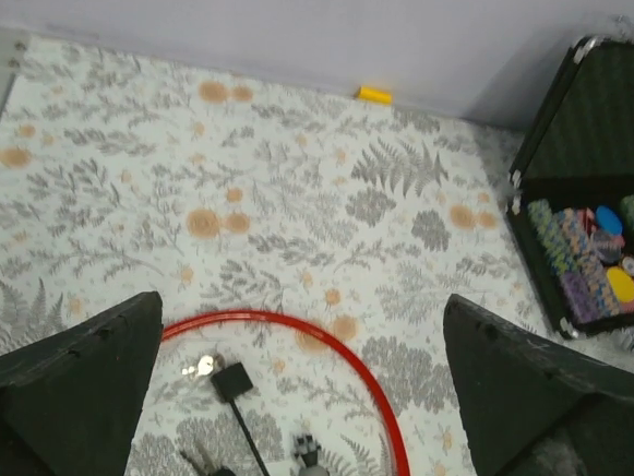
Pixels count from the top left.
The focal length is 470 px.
camera proximity the surface at <423, 93> vs the surface at <212, 187> - the surface at <212, 187>
the surface at <8, 48> farther than the surface at <633, 377> by - 50.8 cm
the surface at <552, 283> depth estimate - 62.6 cm
the surface at <536, 330> z-depth - 62.1 cm
